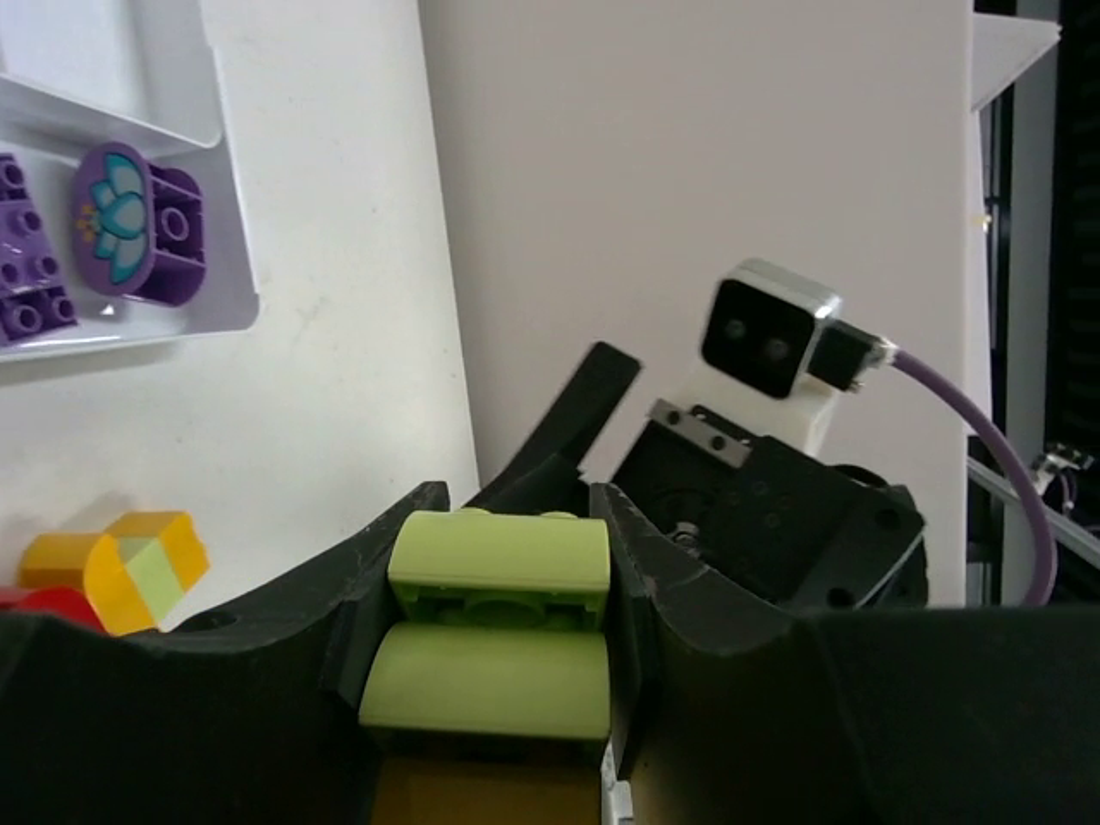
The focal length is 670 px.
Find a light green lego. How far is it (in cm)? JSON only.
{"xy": [449, 679], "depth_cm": 8.9}
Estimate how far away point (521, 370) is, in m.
0.80
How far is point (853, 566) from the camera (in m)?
0.21
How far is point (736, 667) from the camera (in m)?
0.05
